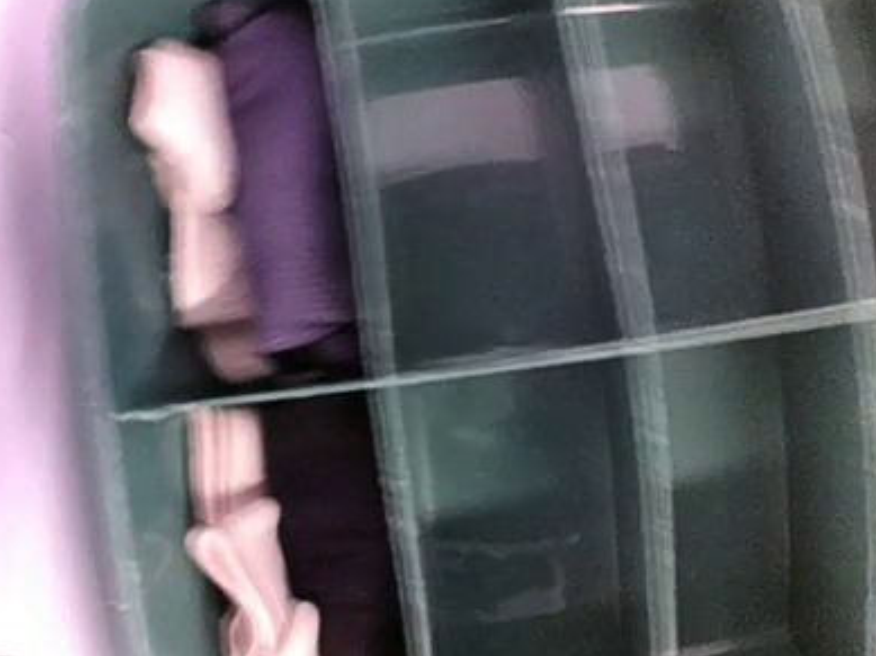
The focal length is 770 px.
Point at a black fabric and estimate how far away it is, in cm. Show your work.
Location: (320, 467)
Opposite edges: (293, 590), (393, 574)
Apparent size = √((393 - 293)² + (590 - 574)²) = 101 px
Real size ≈ 2.7 cm
Distance = focal length × real size / apparent size = 770 × 2.7 / 101 = 20.6 cm
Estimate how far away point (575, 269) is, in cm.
22.7
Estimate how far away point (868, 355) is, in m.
0.158
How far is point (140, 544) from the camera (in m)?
0.162
